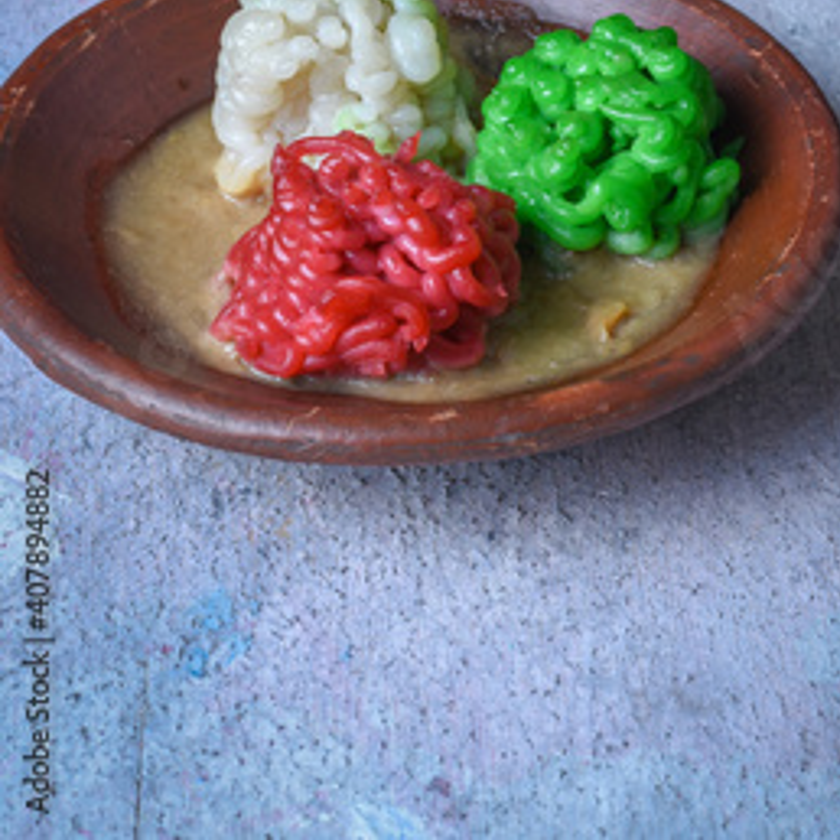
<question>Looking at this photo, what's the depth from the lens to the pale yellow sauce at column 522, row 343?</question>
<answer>56 centimetres.</answer>
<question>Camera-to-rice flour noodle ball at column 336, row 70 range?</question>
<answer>59 centimetres.</answer>
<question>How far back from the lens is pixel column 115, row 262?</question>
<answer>58 centimetres.</answer>
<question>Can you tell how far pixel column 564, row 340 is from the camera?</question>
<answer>56 centimetres.</answer>
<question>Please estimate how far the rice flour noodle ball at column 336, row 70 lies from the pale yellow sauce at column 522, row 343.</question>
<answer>7 centimetres.</answer>
